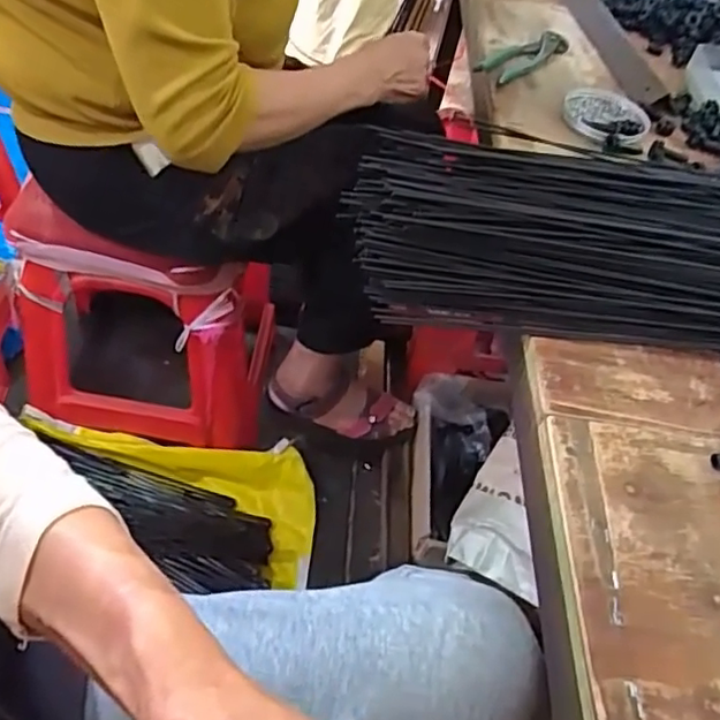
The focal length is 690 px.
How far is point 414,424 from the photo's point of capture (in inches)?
43.38

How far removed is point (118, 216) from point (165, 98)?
25.6cm

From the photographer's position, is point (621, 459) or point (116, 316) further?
point (116, 316)

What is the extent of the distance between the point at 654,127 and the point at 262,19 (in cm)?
41.8

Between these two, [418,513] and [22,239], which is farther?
[418,513]

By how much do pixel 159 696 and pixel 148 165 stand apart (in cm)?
64.1

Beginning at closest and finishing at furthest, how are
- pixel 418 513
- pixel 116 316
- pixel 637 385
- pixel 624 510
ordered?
pixel 624 510, pixel 637 385, pixel 418 513, pixel 116 316

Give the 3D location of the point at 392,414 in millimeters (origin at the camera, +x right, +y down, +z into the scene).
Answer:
(51, 86, 1098)

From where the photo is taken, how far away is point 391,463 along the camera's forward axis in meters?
1.11

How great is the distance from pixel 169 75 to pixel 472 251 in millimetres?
309

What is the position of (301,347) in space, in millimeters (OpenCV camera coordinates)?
(-86, -19, 1000)

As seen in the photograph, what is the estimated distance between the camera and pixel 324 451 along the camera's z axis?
49.59 inches

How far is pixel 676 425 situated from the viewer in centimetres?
46.8

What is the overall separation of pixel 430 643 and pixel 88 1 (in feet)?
2.01

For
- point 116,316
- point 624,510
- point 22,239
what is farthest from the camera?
point 116,316

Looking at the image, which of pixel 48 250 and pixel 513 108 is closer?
pixel 513 108

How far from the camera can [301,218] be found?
80.9 centimetres

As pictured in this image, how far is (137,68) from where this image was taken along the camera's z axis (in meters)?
0.59

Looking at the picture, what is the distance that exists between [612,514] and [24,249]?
2.595ft

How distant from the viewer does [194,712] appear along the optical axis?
0.718ft

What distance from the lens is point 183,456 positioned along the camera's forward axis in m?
1.14

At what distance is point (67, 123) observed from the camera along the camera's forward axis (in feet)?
2.35

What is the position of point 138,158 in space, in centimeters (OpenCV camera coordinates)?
(-24.3, -22.1, 74.4)
